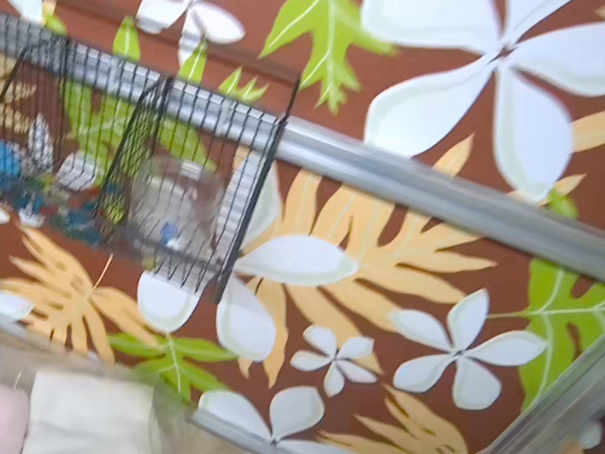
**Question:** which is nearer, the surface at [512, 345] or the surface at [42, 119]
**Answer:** The surface at [42, 119]

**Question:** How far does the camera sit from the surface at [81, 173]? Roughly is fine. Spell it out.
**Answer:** Fifty-one centimetres

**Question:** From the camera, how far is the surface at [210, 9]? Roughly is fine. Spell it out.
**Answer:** Forty-four centimetres

